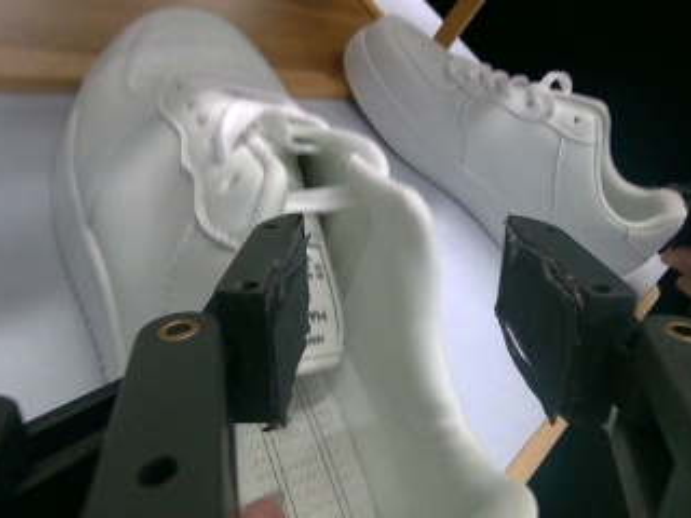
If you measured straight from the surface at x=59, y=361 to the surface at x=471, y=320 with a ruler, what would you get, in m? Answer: 0.220
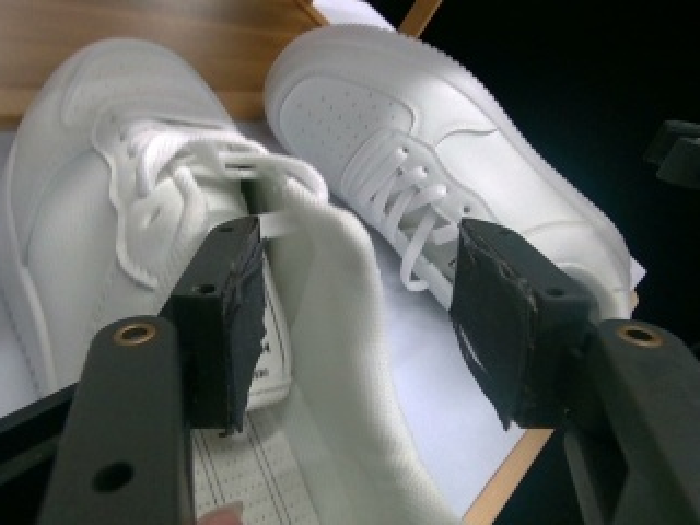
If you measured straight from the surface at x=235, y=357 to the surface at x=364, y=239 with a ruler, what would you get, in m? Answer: 0.059
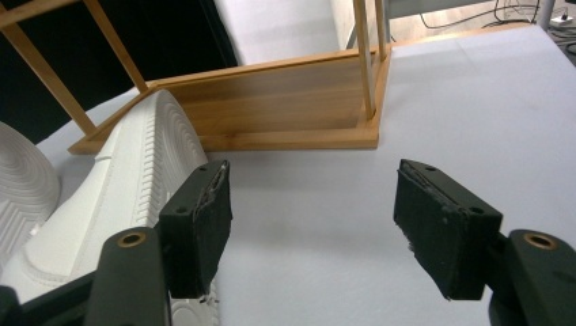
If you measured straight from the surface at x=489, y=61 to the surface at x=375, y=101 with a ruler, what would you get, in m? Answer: 0.143
